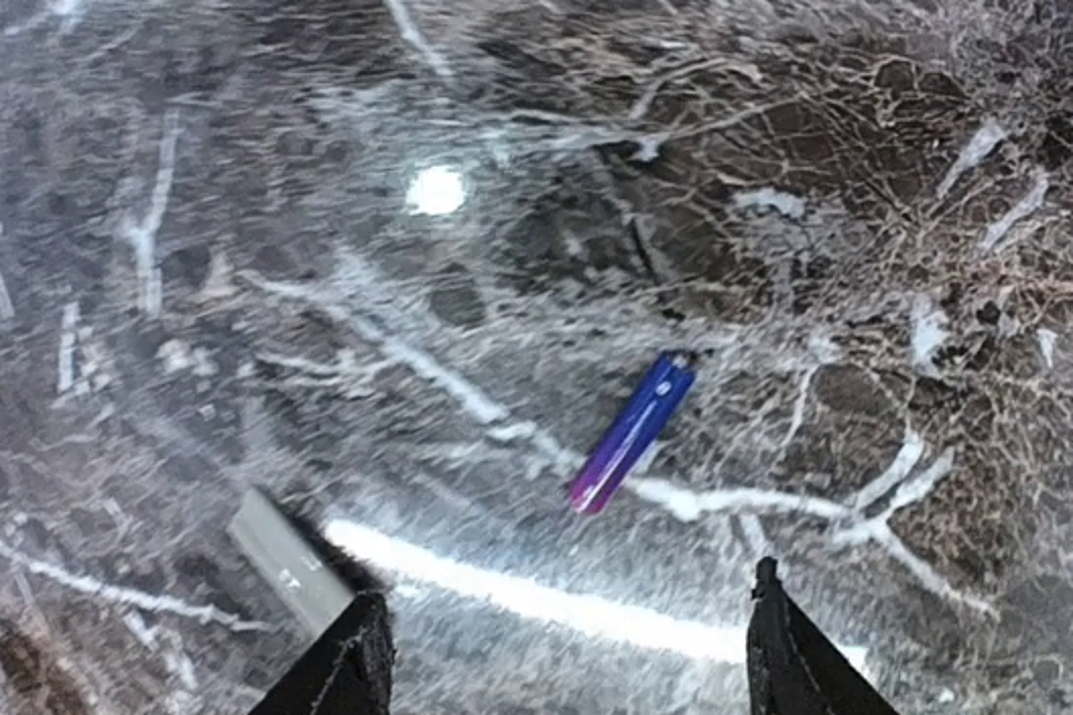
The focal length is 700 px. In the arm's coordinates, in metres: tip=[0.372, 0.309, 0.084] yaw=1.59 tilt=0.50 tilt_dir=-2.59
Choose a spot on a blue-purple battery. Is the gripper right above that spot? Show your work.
Blue-purple battery: at (669, 378)
Going straight down, the gripper lands at: (649, 480)
Gap right in the image ~ 0.006 m
Gap up in the image ~ 0.027 m
Image right, in the arm's axes = (cos(yaw), sin(yaw)) = (cos(1.59), sin(1.59)) = (-0.019, 1.000)
Image up, in the arm's axes = (-sin(yaw), cos(yaw)) = (-1.000, -0.019)
Move = gap right * image right + gap up * image up = 0.006 * (-0.019, 1.000) + 0.027 * (-1.000, -0.019) = (-0.027, 0.005) m
Target = tip + move = (0.372, 0.309) + (-0.027, 0.005) = (0.345, 0.314) m
Distance to move = sqrt((-0.027)**2 + 0.005**2) = 0.027 m
Lined up (within 0.02 m)? 0.027 >= 0.02, so no
